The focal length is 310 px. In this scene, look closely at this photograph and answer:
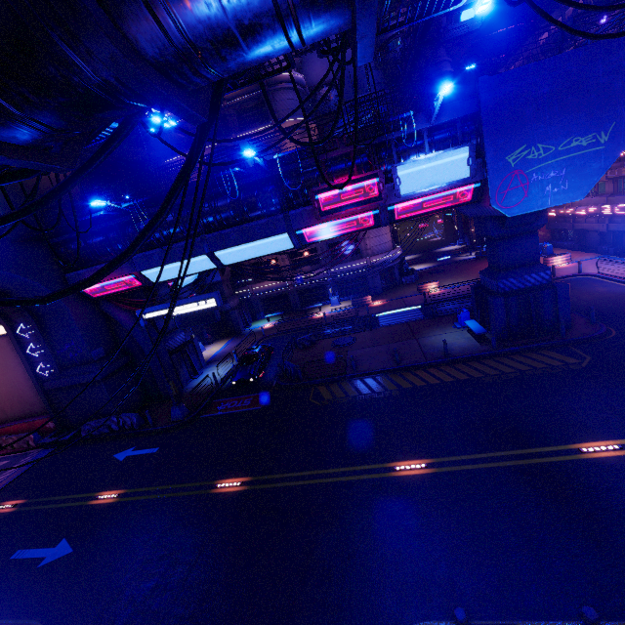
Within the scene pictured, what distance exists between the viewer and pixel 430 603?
762 centimetres

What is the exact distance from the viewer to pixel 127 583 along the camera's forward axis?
1011 centimetres

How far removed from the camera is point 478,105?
14.1 meters

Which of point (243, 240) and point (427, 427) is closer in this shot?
point (427, 427)

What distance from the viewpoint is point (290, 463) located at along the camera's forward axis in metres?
13.6

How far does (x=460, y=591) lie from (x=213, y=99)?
36.7ft

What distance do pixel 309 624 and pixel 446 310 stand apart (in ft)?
71.8

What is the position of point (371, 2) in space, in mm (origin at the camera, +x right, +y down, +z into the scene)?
(351, -1843, 1857)

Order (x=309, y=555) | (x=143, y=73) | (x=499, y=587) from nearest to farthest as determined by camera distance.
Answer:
(x=143, y=73), (x=499, y=587), (x=309, y=555)

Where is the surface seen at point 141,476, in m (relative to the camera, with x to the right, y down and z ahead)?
(-8.45, 8.06, 15.40)

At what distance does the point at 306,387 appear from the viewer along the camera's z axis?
20.0m

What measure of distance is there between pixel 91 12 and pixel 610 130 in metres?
19.5

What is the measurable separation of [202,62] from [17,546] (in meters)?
19.4

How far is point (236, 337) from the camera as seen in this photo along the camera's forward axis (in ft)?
115

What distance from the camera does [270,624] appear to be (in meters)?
8.03

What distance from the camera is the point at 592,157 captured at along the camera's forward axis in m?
13.9

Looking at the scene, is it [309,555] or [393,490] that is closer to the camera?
[309,555]

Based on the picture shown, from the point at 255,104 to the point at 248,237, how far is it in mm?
28208

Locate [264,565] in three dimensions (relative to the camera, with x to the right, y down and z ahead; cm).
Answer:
(-148, 774, 954)

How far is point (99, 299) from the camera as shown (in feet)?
71.3

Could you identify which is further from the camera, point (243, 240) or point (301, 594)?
point (243, 240)

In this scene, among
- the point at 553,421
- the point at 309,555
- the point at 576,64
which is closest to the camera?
the point at 309,555

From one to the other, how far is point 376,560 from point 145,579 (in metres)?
7.46
